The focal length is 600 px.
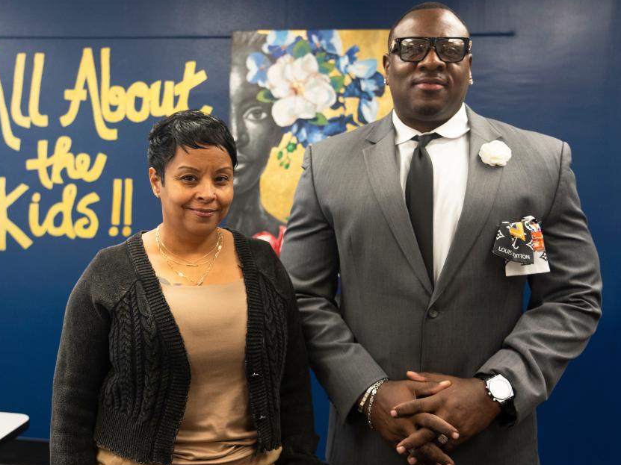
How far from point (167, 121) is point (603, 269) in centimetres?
232

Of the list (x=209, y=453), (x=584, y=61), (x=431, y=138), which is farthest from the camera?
(x=584, y=61)

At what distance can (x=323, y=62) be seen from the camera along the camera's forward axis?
2877mm

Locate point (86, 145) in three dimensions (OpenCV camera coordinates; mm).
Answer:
(-1158, -448, 3068)

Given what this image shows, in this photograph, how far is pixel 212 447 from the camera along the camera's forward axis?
1254mm

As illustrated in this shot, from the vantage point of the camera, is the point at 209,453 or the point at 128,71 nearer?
the point at 209,453

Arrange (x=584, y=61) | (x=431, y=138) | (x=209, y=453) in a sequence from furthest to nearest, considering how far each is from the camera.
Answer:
1. (x=584, y=61)
2. (x=431, y=138)
3. (x=209, y=453)

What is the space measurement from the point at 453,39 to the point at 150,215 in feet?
6.72

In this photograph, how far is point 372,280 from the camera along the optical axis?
4.74ft

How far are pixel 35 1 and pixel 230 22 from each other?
104 cm

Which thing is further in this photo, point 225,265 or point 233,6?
point 233,6

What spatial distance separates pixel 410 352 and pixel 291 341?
287mm

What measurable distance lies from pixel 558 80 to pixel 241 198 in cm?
158

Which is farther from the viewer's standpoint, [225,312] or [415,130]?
[415,130]

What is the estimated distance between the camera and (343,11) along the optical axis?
114 inches

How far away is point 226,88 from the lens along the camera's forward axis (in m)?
2.98

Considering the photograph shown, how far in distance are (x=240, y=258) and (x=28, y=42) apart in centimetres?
238

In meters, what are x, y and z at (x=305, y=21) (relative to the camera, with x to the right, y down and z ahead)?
(-0.03, -1.03, 2.92)

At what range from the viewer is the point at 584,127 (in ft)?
9.19

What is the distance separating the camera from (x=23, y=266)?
10.4 ft

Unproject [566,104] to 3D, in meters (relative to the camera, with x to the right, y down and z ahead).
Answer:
(1.18, -0.59, 2.81)

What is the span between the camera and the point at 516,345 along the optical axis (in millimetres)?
1373

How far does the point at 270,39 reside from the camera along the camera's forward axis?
2.90 meters
